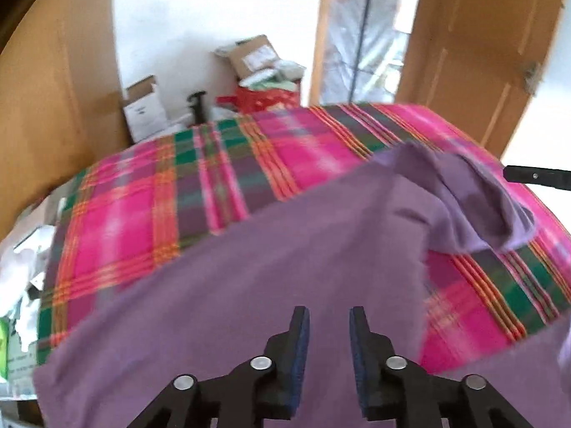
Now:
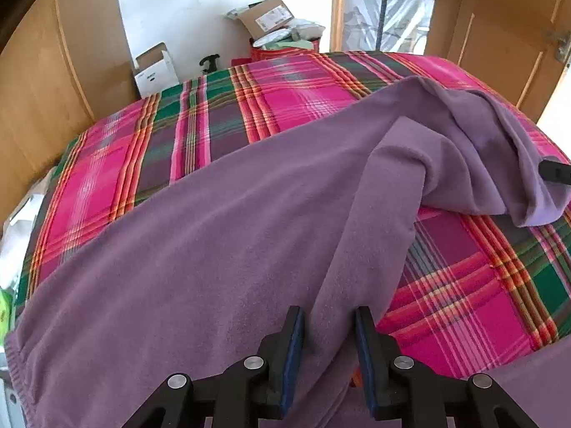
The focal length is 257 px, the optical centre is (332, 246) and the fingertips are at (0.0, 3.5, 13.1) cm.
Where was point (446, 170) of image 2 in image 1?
[435, 221]
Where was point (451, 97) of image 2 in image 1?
[438, 160]
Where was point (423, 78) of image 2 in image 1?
[414, 140]
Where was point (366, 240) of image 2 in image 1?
[382, 282]
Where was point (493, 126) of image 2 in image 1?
[472, 182]
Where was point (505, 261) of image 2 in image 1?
[481, 284]
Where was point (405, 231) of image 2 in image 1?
[414, 271]
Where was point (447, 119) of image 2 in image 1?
[436, 179]
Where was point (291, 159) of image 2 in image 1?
[320, 215]
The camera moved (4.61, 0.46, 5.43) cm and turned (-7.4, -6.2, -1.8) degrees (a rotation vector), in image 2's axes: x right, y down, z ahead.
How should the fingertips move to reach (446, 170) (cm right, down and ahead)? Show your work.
In image 1: (435, 221)
Lens distortion: too large to triangulate
Depth by eye ≈ 16.1 cm
Right of the camera ≈ 7.9 cm
Down from the camera ≈ -5.3 cm
From the fingertips = (right, down, depth) - fingertips = (7.9, -5.3, 16.1) - (0.0, 3.5, 13.1) = (7.9, -8.8, 3.0) cm
Would the fingertips close on that exact spot? no
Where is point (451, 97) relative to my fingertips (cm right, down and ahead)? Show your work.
In image 1: (438, 160)
Lens distortion: too large to triangulate
Depth by eye ≈ 17.7 cm
Right of the camera ≈ 10.3 cm
Down from the camera ≈ -12.9 cm
From the fingertips = (right, down, depth) - fingertips = (10.3, -12.9, 17.7) - (0.0, 3.5, 13.1) = (10.3, -16.4, 4.6) cm
Would the fingertips close on that exact spot? no
